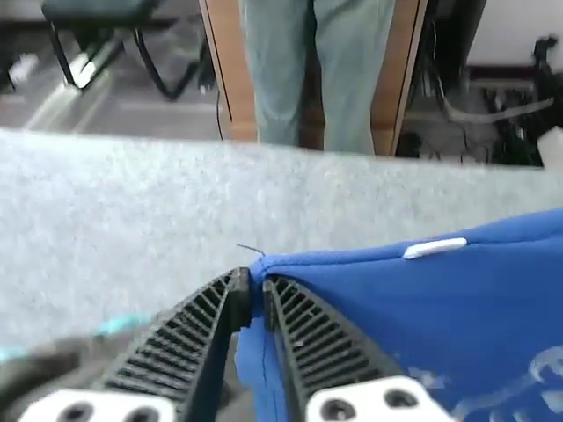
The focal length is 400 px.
- Based on this photo, what's the distance between point column 50, row 281 and point column 410, row 166 (centimetres)?
- 34.9 cm.
- distance camera point column 216, row 41
In centimetres, please.
- 104.4 cm.
- What's the depth to point column 410, row 166 (centimetres)?
- 39.6 cm.
- Between point column 303, row 32 and point column 50, row 281, which is at greater depth?
- Point column 303, row 32.
- Find the distance between point column 216, row 41 and point column 303, row 32. In centimetres, please.
- 29.8 cm.
- What's the depth of point column 121, row 131 in this frame (centimetres)?
- 162.8 cm.
- Would you say point column 358, row 34 sits under 200 cm away from the camera? (yes/no)
- Yes.
- Calculate the distance from point column 358, row 34 to point column 121, row 131. In centimetres, please.
- 114.2 cm.
